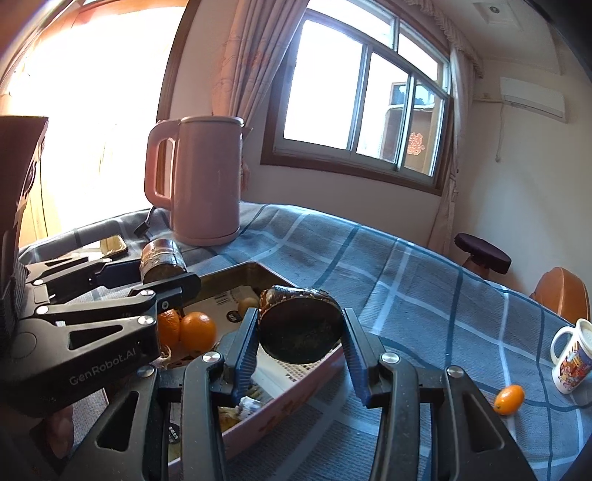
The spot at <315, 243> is 0.020 m above the tabletop.
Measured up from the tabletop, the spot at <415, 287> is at 0.017 m.
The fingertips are 0.085 m off the tabletop.
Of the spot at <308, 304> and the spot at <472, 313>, the spot at <472, 313> is lower.
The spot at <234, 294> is 0.000 m above the tabletop.
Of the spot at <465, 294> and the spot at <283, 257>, the spot at <465, 294> is higher.
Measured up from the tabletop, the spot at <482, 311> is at 0.021 m.
